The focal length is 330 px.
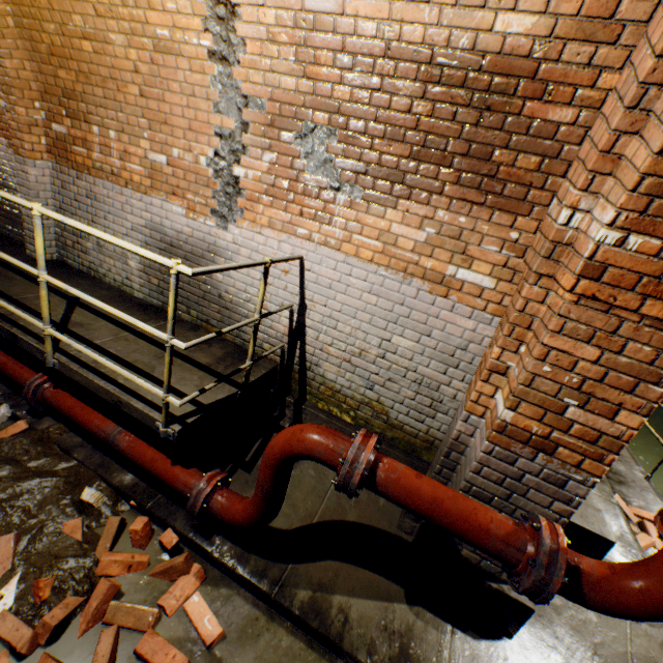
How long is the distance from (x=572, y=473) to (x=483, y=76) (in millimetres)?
2540

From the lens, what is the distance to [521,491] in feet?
7.38

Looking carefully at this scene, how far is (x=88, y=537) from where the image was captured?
2523 mm

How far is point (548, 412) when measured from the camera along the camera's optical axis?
2.05m

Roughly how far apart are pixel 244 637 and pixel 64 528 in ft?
5.12

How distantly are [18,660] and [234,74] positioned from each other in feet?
13.9

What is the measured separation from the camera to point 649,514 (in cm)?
404

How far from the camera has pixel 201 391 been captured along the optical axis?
2496mm

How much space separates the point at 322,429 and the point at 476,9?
2.56 m

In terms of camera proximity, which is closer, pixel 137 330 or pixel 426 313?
pixel 426 313

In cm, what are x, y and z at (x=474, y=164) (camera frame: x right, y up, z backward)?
(101, 118, -233)

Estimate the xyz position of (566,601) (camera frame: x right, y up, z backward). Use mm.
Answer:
(1888, -2172, -2668)

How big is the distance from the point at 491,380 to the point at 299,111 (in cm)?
258

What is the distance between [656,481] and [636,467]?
14104 millimetres

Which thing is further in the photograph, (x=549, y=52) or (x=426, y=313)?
(x=426, y=313)

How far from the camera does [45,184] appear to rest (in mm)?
4285

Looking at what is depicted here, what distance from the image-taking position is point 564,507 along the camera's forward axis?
2166mm

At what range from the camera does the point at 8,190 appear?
474 centimetres

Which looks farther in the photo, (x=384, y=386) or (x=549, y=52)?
(x=384, y=386)

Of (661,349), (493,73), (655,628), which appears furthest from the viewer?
(655,628)

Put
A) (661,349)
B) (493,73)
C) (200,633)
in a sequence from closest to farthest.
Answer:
1. (661,349)
2. (493,73)
3. (200,633)

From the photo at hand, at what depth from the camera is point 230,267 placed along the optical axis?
2.24 metres

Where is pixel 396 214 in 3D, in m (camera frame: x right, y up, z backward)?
(0.53, 0.95, -2.70)
